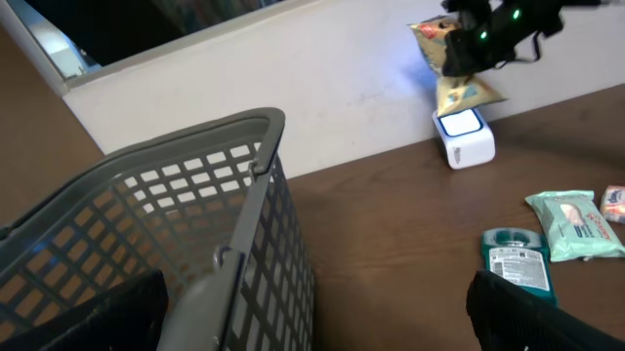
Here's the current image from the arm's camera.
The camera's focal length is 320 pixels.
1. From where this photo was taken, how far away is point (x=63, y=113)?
About 0.663 m.
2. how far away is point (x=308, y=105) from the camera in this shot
About 0.695 m.
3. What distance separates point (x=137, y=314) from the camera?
About 0.085 m.
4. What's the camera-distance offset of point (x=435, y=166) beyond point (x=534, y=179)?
About 0.117 m.
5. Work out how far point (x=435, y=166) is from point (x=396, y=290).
About 0.304 m.
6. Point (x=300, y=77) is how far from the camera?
About 0.664 m.
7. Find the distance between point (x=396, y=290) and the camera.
About 0.441 m.
